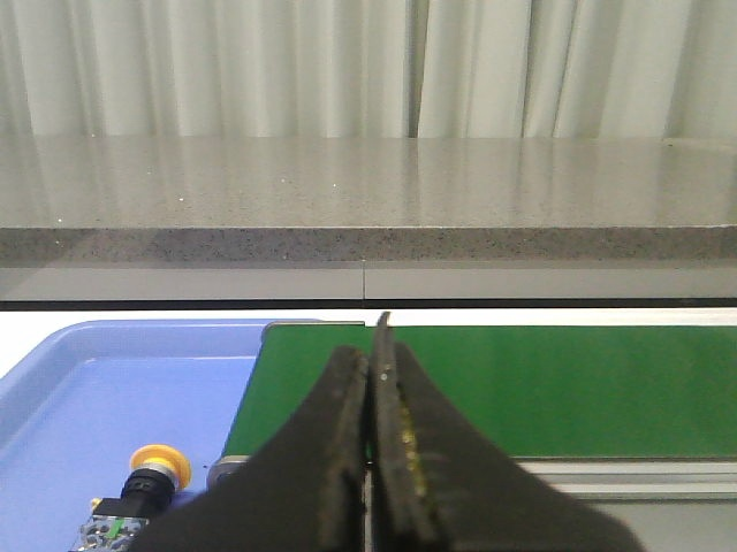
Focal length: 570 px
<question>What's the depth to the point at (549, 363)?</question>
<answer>It's roughly 0.391 m from the lens.</answer>
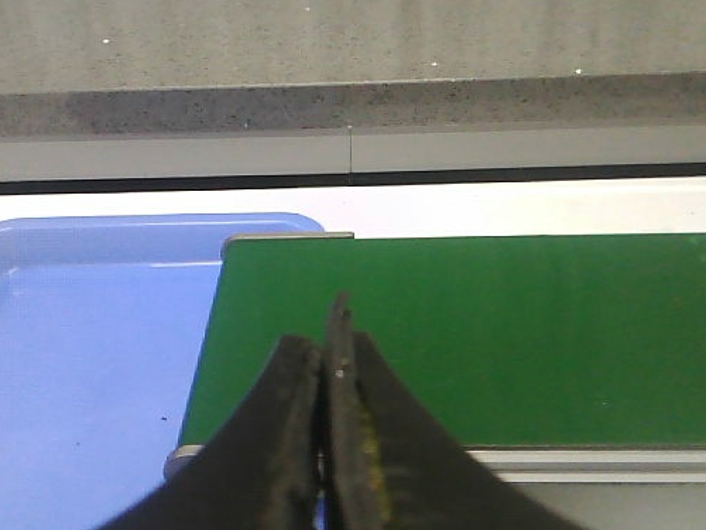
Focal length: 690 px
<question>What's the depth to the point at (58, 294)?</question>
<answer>It's roughly 0.479 m from the lens.</answer>
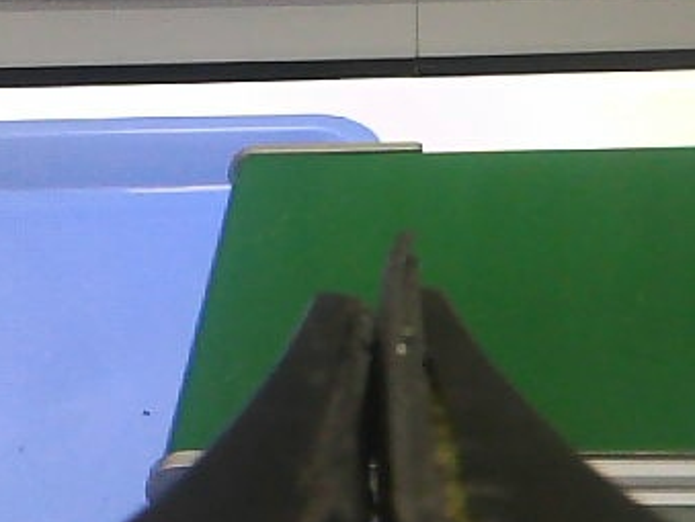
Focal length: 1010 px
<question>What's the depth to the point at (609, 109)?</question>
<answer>It's roughly 0.543 m from the lens.</answer>
